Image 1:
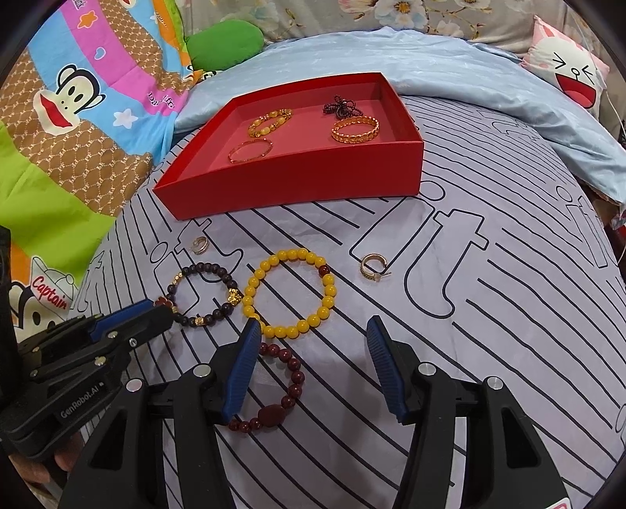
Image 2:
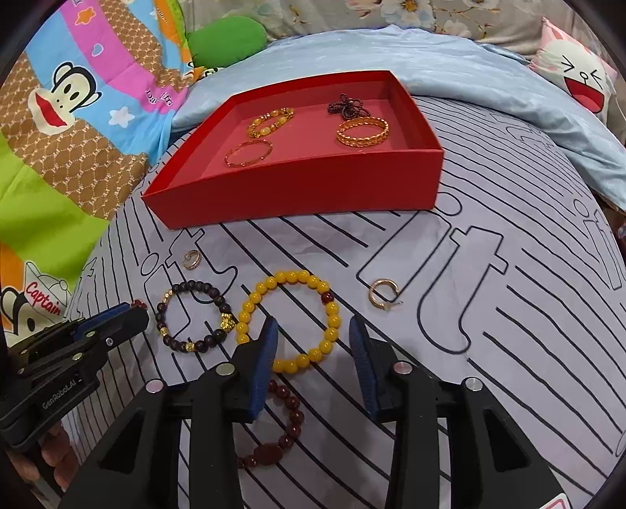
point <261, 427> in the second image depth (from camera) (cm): 11
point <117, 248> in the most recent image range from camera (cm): 23
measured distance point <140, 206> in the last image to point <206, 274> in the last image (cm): 20
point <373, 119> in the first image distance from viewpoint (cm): 24
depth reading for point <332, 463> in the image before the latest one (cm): 10
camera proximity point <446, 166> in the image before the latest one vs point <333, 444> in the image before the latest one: point <333, 444> in the image before the latest one
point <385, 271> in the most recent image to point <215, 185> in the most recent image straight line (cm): 13
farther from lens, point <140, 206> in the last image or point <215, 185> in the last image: point <140, 206> in the last image
